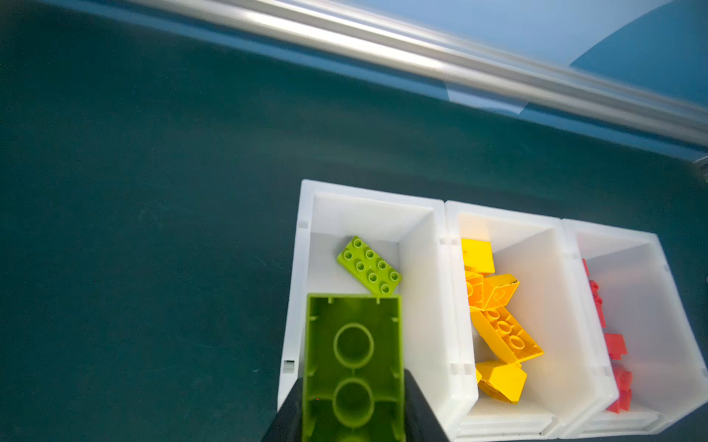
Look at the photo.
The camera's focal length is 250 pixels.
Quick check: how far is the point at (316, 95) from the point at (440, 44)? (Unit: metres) 0.152 metres
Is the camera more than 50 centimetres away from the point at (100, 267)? nope
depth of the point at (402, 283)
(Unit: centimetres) 24.9 centimetres
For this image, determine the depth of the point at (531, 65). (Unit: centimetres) 29.8 centimetres
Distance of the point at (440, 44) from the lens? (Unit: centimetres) 27.0 centimetres
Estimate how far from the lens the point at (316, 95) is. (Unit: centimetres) 31.7 centimetres
